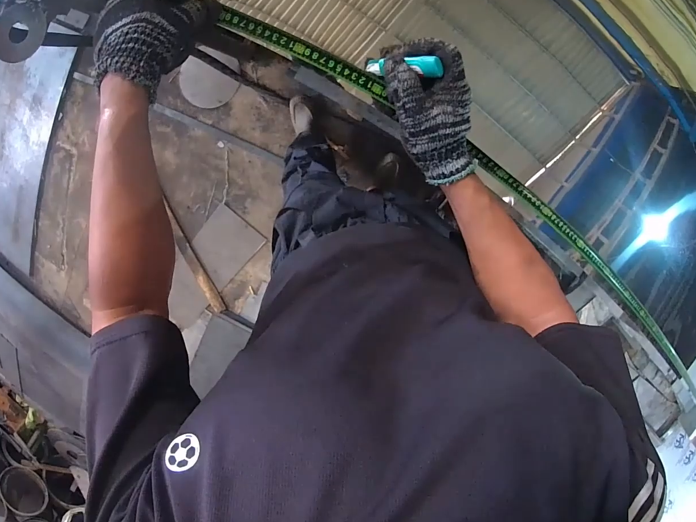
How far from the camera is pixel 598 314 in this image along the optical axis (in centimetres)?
174.0

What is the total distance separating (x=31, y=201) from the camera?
1.35m

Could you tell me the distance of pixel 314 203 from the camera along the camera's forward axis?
62.7 centimetres

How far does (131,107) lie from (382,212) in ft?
1.51

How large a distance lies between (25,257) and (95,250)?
217.3cm

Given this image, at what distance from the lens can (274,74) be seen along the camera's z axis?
1.18 m

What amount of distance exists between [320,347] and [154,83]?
10.14 inches

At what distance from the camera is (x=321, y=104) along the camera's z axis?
48.84 inches

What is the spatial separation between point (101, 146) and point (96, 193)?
44 mm

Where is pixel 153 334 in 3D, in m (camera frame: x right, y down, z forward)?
(-0.152, 0.062, 0.243)

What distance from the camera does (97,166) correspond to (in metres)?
0.25

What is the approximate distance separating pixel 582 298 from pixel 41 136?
3049 millimetres

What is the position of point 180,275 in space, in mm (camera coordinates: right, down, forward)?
(-799, 83, 1541)

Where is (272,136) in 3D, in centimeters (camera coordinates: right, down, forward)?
(-29.5, -49.3, 129.6)

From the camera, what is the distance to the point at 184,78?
1139 mm

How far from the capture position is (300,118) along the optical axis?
1.21 meters

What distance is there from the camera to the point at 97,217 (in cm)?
25.6
